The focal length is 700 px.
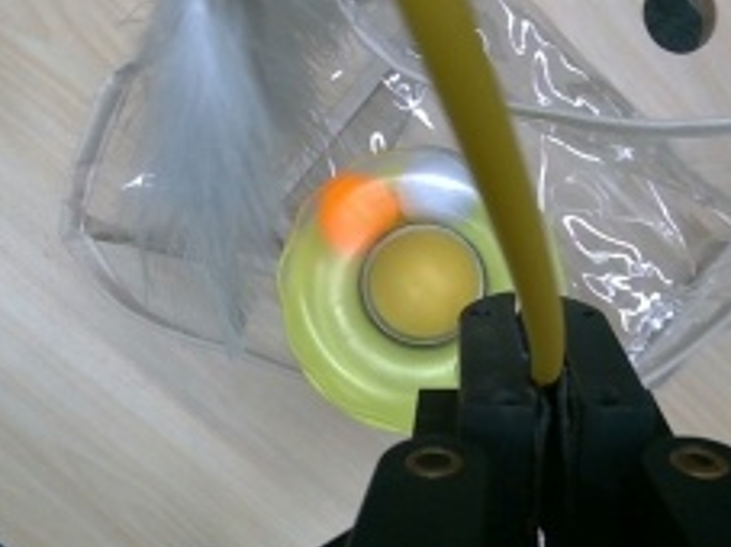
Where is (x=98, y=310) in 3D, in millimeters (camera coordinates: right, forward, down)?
(-151, 427, 22)

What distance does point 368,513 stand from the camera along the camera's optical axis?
0.215 feet

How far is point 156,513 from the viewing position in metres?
0.432

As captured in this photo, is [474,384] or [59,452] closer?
[474,384]

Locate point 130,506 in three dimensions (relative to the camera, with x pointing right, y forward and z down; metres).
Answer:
(-0.137, 0.432, 0.139)

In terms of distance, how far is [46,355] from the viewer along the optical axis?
1.405ft

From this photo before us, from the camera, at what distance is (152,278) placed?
42.7 cm

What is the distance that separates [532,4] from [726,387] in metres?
0.276

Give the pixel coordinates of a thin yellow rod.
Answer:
[494, 165]

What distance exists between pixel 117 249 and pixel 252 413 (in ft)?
0.402

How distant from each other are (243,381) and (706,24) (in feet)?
1.220

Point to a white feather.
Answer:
[204,101]

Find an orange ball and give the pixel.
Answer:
(352,210)

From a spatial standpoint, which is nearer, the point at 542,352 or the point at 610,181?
the point at 542,352

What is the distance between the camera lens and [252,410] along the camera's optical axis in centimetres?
43.1

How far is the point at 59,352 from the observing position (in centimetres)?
42.8

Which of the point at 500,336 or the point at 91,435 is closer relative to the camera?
the point at 500,336

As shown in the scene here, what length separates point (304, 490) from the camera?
433 mm

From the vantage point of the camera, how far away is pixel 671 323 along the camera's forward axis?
0.428m
